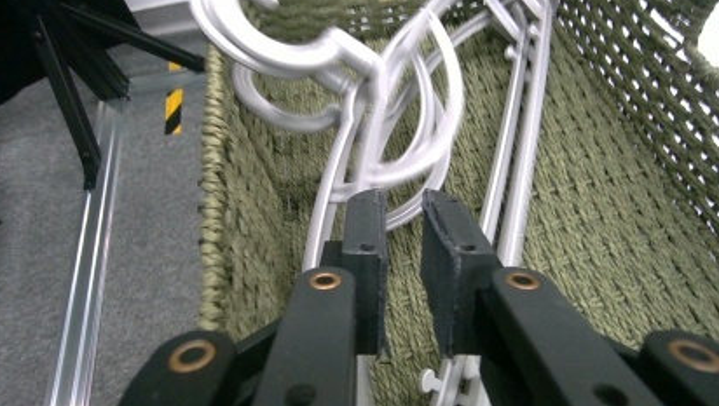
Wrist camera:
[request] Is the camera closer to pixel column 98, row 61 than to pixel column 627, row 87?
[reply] no
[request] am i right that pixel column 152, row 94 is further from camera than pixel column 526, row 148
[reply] yes
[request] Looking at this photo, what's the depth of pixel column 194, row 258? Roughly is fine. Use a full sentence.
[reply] The picture puts pixel column 194, row 258 at a depth of 94 centimetres.
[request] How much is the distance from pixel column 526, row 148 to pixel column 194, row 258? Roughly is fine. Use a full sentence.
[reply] The distance of pixel column 526, row 148 from pixel column 194, row 258 is about 88 centimetres.
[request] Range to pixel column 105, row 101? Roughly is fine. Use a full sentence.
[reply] Measured from the camera, pixel column 105, row 101 is 118 centimetres away.
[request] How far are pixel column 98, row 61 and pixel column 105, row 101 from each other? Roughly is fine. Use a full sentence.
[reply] The straight-line distance between pixel column 98, row 61 and pixel column 105, row 101 is 14 centimetres.
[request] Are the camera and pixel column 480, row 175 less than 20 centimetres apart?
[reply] no
